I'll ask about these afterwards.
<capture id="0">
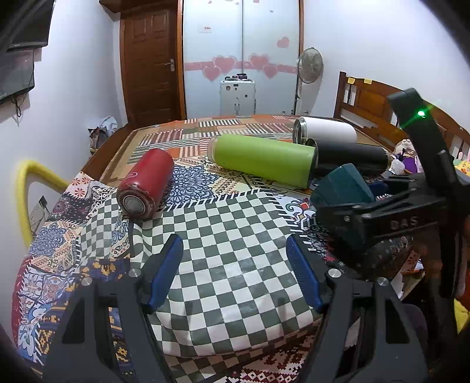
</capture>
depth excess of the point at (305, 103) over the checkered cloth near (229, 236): 1883 mm
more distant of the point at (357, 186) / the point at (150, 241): The point at (150, 241)
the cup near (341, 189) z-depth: 166 mm
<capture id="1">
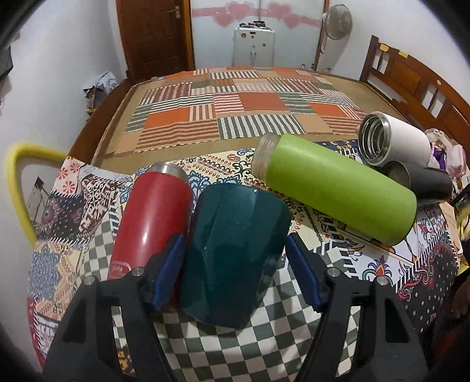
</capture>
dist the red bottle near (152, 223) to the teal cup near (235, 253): 62 mm
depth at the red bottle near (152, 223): 116 mm
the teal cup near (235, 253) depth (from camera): 95 mm
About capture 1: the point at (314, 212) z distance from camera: 182 mm
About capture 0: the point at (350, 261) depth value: 156 mm
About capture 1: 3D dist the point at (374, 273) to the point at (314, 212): 100 mm
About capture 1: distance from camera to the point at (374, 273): 132 mm
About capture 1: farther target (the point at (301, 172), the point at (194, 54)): The point at (194, 54)
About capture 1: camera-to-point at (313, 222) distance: 174 mm
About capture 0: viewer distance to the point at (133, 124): 1158 mm
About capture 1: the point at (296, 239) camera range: 103 mm
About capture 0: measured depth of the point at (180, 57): 1541 mm
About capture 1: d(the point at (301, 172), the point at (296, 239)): 70 mm
